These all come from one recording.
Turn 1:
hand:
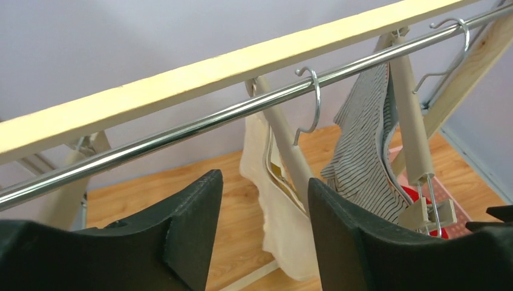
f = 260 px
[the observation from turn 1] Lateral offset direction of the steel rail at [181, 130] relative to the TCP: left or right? Left
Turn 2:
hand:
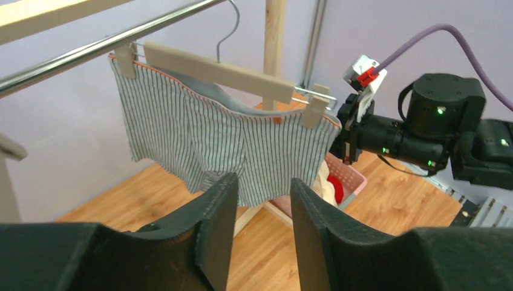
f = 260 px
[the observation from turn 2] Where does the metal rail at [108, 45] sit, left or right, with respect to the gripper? Left
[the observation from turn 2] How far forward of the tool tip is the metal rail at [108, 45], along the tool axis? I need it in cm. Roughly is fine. 10 cm
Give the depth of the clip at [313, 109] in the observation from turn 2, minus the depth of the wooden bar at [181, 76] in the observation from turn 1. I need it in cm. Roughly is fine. 17 cm
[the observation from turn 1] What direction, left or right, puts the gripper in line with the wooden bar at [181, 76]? Left
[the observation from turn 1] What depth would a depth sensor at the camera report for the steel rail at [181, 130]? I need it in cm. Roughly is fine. 15 cm
